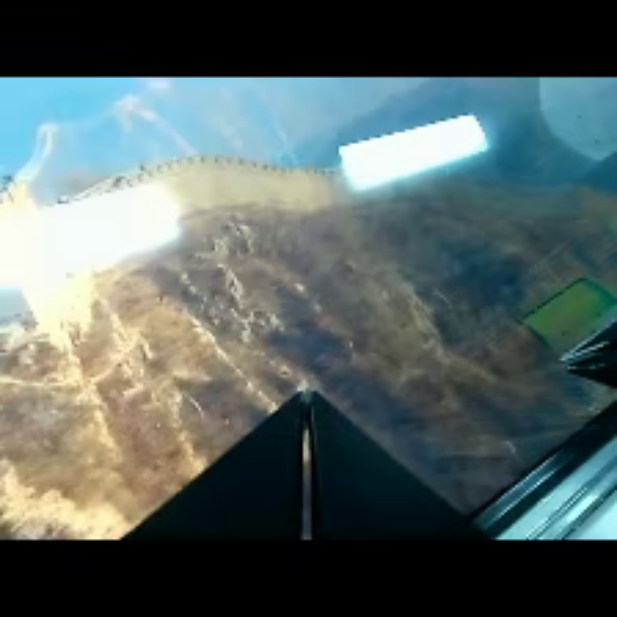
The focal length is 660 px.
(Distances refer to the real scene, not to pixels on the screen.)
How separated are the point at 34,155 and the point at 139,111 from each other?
3.23 inches

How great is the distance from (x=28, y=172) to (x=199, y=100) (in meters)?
0.140

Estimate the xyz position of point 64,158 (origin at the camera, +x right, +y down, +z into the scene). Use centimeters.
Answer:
(-14.4, -10.4, 42.6)

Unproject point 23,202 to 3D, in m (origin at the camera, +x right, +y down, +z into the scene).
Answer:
(-0.162, -0.072, 0.406)

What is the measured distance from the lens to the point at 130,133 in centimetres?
45.3

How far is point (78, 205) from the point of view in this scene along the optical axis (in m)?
0.421

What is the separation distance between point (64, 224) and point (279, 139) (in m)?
0.183

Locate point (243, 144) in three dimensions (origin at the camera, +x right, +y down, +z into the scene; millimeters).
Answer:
(-33, -130, 494)

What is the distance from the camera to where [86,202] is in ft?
1.392

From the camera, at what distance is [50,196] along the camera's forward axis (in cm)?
41.5

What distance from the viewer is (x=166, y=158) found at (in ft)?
1.510

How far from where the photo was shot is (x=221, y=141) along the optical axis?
48.5cm

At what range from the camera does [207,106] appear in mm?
489

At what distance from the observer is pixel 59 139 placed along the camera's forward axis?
1.402ft

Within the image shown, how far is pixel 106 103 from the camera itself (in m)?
0.450
